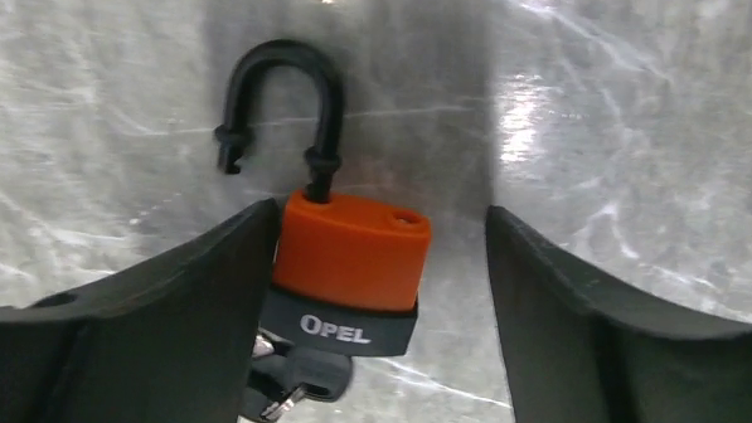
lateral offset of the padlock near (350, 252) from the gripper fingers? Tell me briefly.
0.007 m to the left or so.

